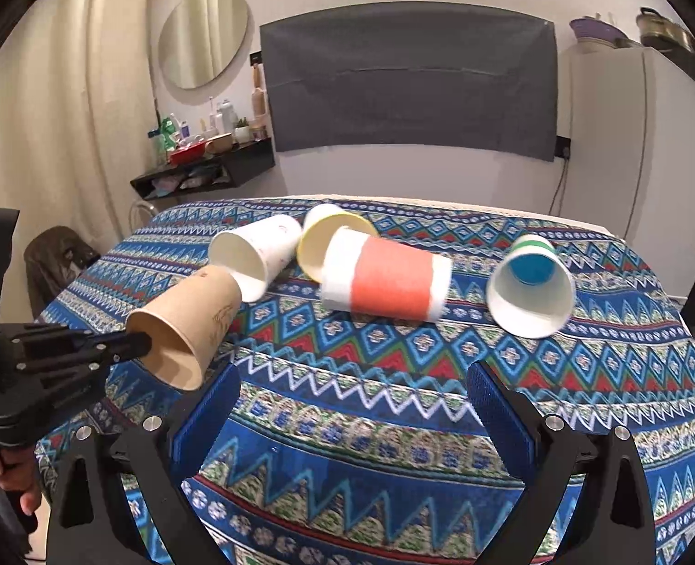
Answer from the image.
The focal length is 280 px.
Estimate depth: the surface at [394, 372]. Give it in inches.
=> 7.6 inches
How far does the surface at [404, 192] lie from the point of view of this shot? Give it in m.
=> 1.087 meters
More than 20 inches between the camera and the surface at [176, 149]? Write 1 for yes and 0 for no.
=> 1
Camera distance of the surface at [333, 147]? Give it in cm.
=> 104.6 centimeters
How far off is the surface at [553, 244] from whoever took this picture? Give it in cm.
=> 31.3 centimeters
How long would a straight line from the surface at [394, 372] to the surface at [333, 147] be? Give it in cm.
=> 105.1 centimeters
